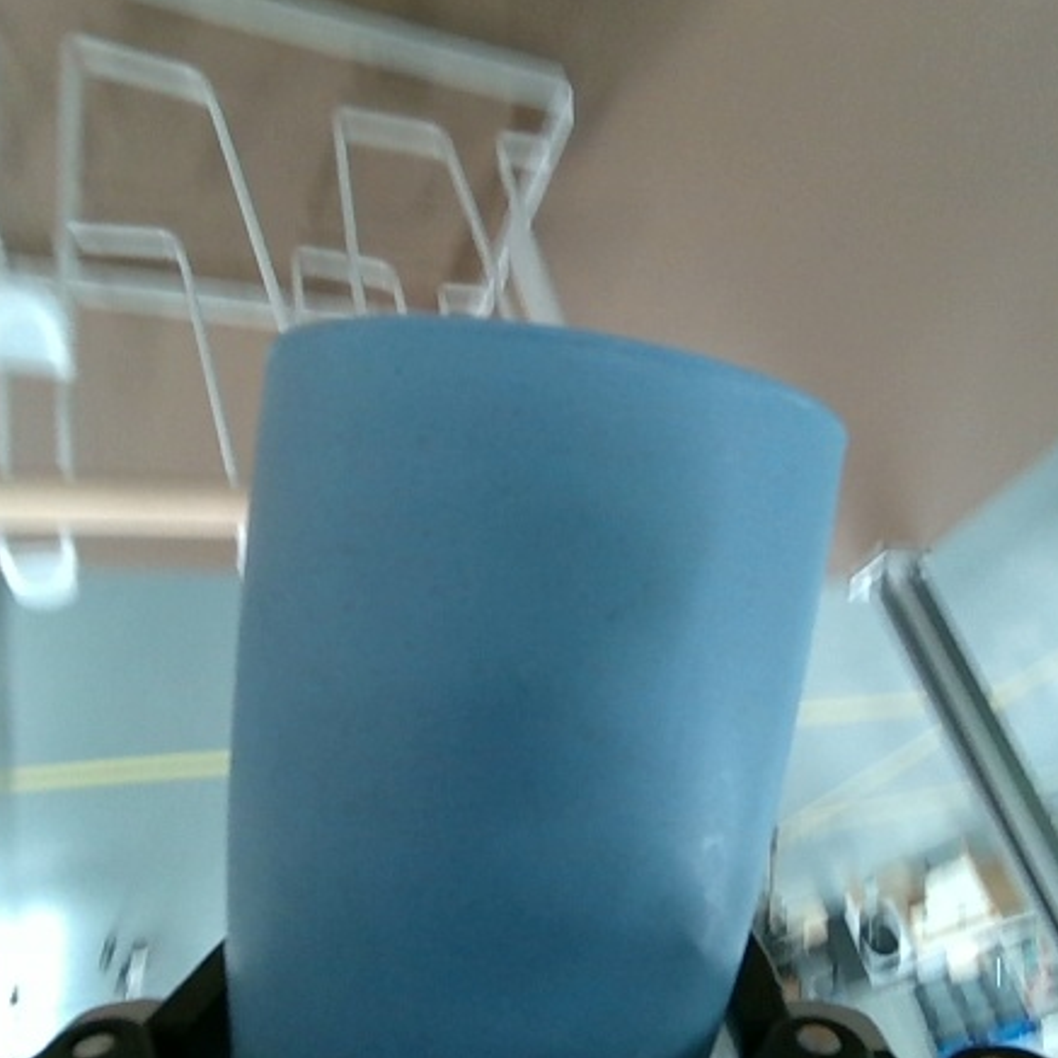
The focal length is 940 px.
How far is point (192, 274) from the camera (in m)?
0.397
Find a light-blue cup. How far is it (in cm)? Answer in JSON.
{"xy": [529, 739], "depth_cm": 8.9}
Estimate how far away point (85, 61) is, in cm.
31.5
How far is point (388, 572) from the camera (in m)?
0.087
